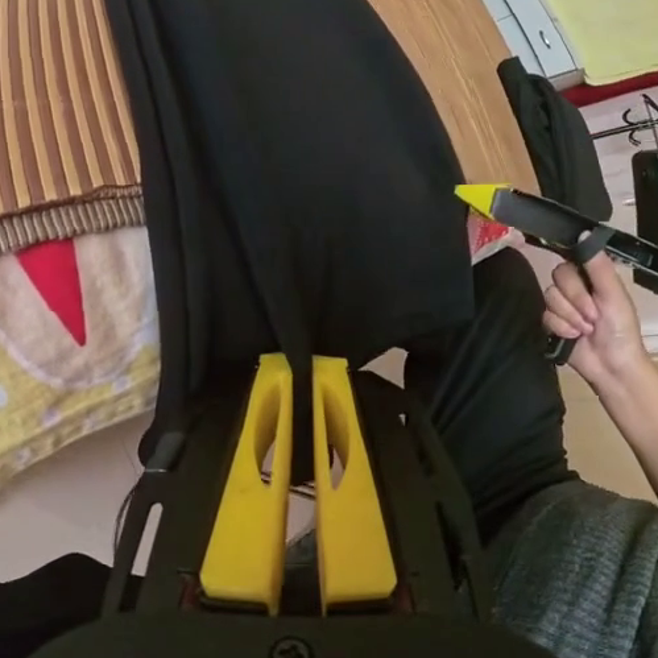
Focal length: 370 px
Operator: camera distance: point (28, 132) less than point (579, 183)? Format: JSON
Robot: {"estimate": true}
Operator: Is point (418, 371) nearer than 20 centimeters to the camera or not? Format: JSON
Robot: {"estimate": false}
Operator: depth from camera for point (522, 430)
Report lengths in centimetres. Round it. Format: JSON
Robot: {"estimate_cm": 47}
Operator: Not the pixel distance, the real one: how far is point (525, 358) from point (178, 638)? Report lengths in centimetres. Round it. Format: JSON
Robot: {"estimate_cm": 56}
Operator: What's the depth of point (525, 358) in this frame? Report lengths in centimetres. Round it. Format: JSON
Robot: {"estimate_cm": 51}
